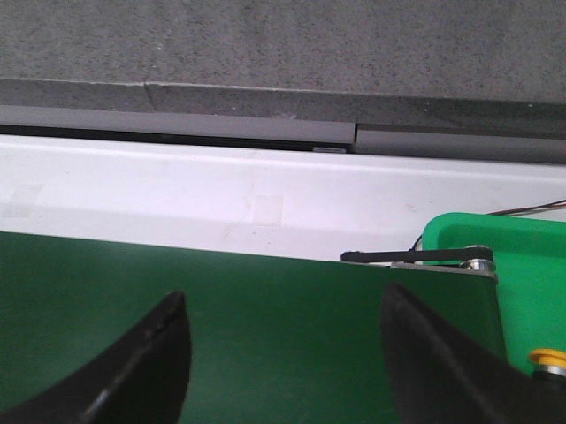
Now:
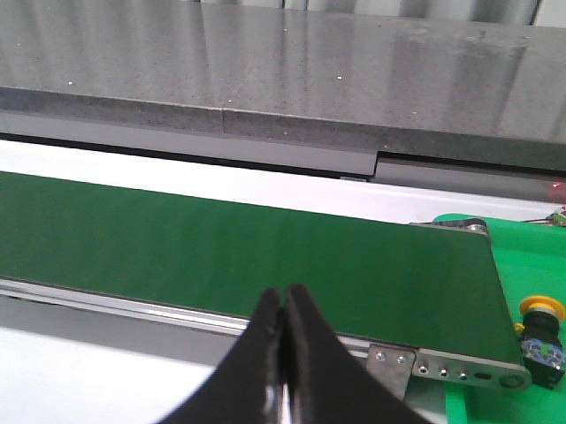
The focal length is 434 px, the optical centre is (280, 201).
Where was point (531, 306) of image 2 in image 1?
[540, 360]
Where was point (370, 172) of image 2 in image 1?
[351, 141]
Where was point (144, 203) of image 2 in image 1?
[46, 260]
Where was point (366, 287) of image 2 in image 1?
[330, 388]
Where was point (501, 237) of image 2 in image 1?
[512, 241]
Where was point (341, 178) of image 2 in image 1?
[314, 151]
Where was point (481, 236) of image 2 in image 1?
[485, 279]
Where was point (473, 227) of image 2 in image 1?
[476, 263]
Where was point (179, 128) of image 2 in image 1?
[95, 109]
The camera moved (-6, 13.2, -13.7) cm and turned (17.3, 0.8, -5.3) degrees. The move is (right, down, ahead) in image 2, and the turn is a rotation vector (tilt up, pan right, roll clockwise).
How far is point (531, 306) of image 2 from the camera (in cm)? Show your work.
Same point in image 1: (540, 360)
Lens distortion: small
Corrected for the turn = (540, 360) rotated by (-17.3, -0.8, 5.3) degrees = (555, 560)
Parallax in y = 560 - 306 = 254 px
Pixels from centre = 560 - 201 = 359 px
Depth = (focal length * move down - pixels from centre * move ahead) / parallax = (434 * 13.2 - 359 * (-13.7)) / 254 = (5728.8 - (-4918.3)) / 254 = 10647.1 / 254 = 41.9 cm
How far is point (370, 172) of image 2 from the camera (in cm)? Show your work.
Same point in image 1: (351, 141)
Lens distortion: small
Corrected for the turn = (351, 141) rotated by (-17.3, -0.8, 5.3) degrees = (344, 279)
Parallax in y = 279 - 172 = 107 px
Pixels from centre = 279 - 201 = 78 px
Depth = (focal length * move down - pixels from centre * move ahead) / parallax = (434 * 13.2 - 78 * (-13.7)) / 107 = (5728.8 - (-1068.6)) / 107 = 6797.4 / 107 = 63.5 cm
